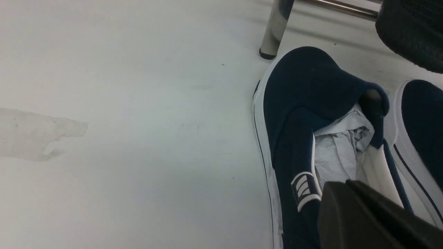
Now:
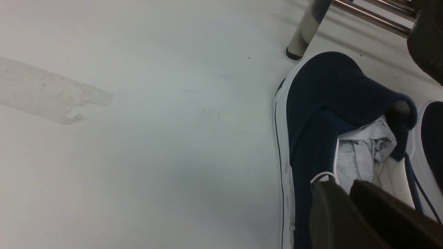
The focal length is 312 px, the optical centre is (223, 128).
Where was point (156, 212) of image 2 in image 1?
[144, 237]
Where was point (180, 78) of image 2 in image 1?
[155, 96]
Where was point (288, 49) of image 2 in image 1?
[261, 50]
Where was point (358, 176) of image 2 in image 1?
[341, 169]
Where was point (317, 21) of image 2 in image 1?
[285, 18]
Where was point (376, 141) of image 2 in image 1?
[354, 131]
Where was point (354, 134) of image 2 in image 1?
[331, 128]
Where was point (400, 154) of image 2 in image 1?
[379, 141]
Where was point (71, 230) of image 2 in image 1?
out of view
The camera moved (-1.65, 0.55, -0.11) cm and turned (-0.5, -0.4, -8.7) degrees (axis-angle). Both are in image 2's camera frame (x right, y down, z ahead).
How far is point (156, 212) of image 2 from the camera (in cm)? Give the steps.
Same point in image 1: (144, 237)
Lens distortion: small
With the camera's turn undone = (144, 237) rotated by (0.5, 0.4, 8.7) degrees = (131, 221)
Shift in x = 131 - 156 = -25 px
Pixels from centre = 131 - 223 = -92 px
Depth = (focal length * move right - pixels from centre * move ahead) / shift = (312 * (-1.65) - (-92) * (-0.11)) / (-25) = (-514.8 - 10.12) / (-25) = -524.92 / (-25) = 21.0 cm
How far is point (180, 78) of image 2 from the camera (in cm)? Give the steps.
Same point in image 1: (155, 96)
Lens distortion: small
With the camera's turn undone = (155, 96) rotated by (0.5, 0.4, 8.7) degrees = (163, 84)
Shift in x = 163 - 180 = -17 px
Pixels from centre = 163 - 223 = -60 px
Depth = (focal length * move right - pixels from centre * move ahead) / shift = (312 * (-1.65) - (-60) * (-0.11)) / (-17) = (-514.8 - 6.6) / (-17) = -521.4 / (-17) = 30.7 cm
